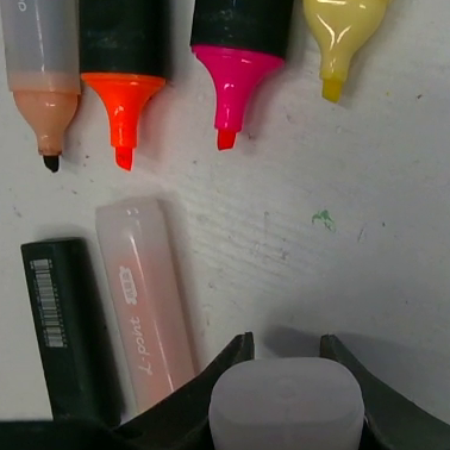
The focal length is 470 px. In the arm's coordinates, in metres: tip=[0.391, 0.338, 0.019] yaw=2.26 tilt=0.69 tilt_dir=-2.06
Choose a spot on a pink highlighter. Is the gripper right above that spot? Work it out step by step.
Pink highlighter: at (243, 8)
Spot straight below the gripper: (291, 316)
Error right in the image: about -0.008 m
Error up in the image: about 0.088 m
Image right, in the arm's axes = (cos(yaw), sin(yaw)) = (cos(2.26), sin(2.26)) = (-0.636, 0.772)
Image up, in the arm's axes = (-sin(yaw), cos(yaw)) = (-0.772, -0.636)
Move = error right * image right + error up * image up = -0.008 * (-0.636, 0.772) + 0.088 * (-0.772, -0.636) = (-0.063, -0.062) m
Goal = tip + move = (0.391, 0.338) + (-0.063, -0.062) = (0.328, 0.276) m
Distance to move = sqrt((-0.063)^2 + (-0.062)^2) = 0.088 m
Lined up (within 0.02 m)? 0.088 >= 0.02, so no
